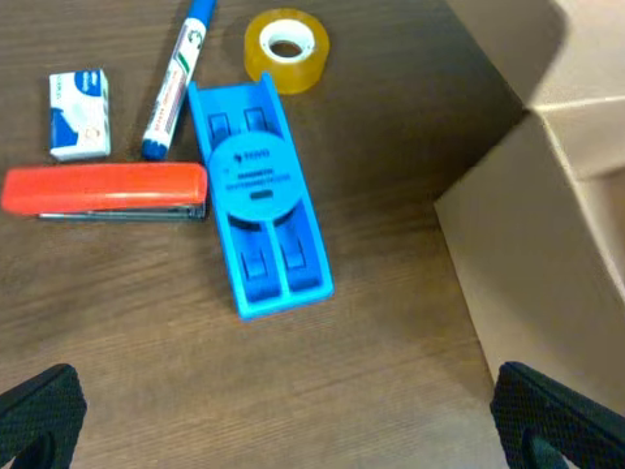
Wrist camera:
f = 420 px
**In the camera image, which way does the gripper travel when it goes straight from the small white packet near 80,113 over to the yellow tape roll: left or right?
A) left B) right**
B)

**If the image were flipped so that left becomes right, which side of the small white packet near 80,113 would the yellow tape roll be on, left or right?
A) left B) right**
A)

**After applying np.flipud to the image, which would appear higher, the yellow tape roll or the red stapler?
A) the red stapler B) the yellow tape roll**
A)

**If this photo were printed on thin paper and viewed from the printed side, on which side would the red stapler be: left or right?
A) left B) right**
A)

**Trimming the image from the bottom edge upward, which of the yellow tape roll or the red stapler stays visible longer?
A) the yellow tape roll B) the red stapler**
A)

